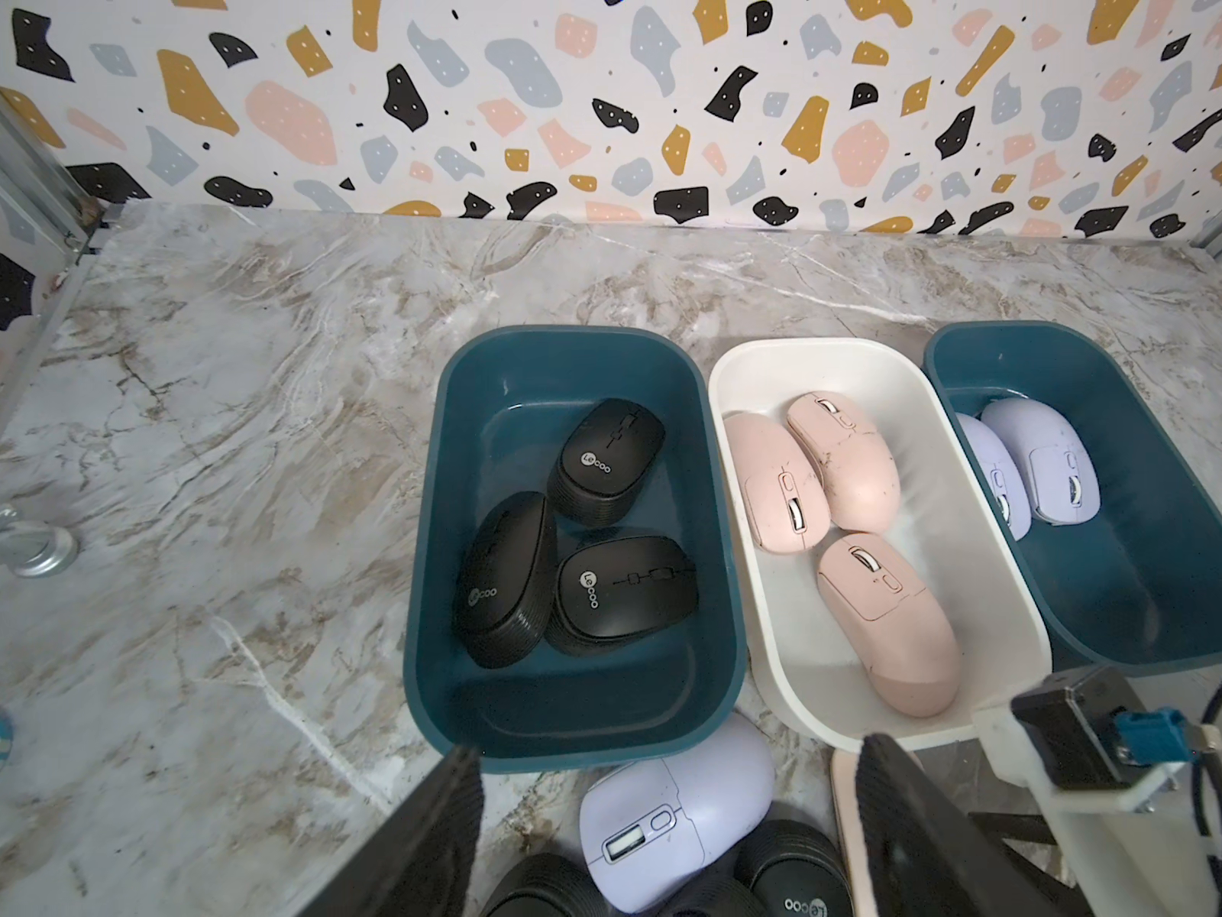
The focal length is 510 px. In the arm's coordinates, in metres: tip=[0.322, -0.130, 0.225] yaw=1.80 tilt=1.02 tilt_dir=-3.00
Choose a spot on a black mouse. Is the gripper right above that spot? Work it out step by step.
Black mouse: at (600, 472)
Spot straight below the gripper: (607, 795)
Error right in the picture ~ -0.014 m
Error up in the picture ~ 0.165 m
Picture right, in the arm's axes = (cos(yaw), sin(yaw)) = (cos(1.80), sin(1.80)) = (-0.227, 0.974)
Picture up, in the arm's axes = (-sin(yaw), cos(yaw)) = (-0.974, -0.227)
Move = error right * picture right + error up * picture up = -0.014 * (-0.227, 0.974) + 0.165 * (-0.974, -0.227) = (-0.158, -0.051) m
Goal = tip + move = (0.322, -0.130) + (-0.158, -0.051) = (0.164, -0.181) m
Length of the move = sqrt((-0.158)**2 + (-0.051)**2) = 0.166 m
Lined up (within 0.02 m)? 0.166 >= 0.02, so no
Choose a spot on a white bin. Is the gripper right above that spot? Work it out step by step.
White bin: at (809, 673)
Spot straight below the gripper: (607, 795)
Error right in the picture ~ 0.122 m
Error up in the picture ~ 0.062 m
Picture right, in the arm's axes = (cos(yaw), sin(yaw)) = (cos(1.80), sin(1.80)) = (-0.227, 0.974)
Picture up, in the arm's axes = (-sin(yaw), cos(yaw)) = (-0.974, -0.227)
Move = error right * picture right + error up * picture up = 0.122 * (-0.227, 0.974) + 0.062 * (-0.974, -0.227) = (-0.088, 0.105) m
Goal = tip + move = (0.322, -0.130) + (-0.088, 0.105) = (0.234, -0.025) m
Length of the move = sqrt((-0.088)**2 + 0.105**2) = 0.137 m
Lined up (within 0.02 m)? 0.137 >= 0.02, so no
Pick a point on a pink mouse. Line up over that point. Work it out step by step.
Pink mouse: at (875, 594)
Spot straight below the gripper: (607, 795)
Error right in the picture ~ 0.156 m
Error up in the picture ~ 0.098 m
Picture right, in the arm's axes = (cos(yaw), sin(yaw)) = (cos(1.80), sin(1.80)) = (-0.227, 0.974)
Picture up, in the arm's axes = (-sin(yaw), cos(yaw)) = (-0.974, -0.227)
Move = error right * picture right + error up * picture up = 0.156 * (-0.227, 0.974) + 0.098 * (-0.974, -0.227) = (-0.131, 0.130) m
Goal = tip + move = (0.322, -0.130) + (-0.131, 0.130) = (0.191, 0.000) m
Length of the move = sqrt((-0.131)**2 + 0.130**2) = 0.185 m
Lined up to begin with (within 0.02 m)? 0.185 >= 0.02, so no
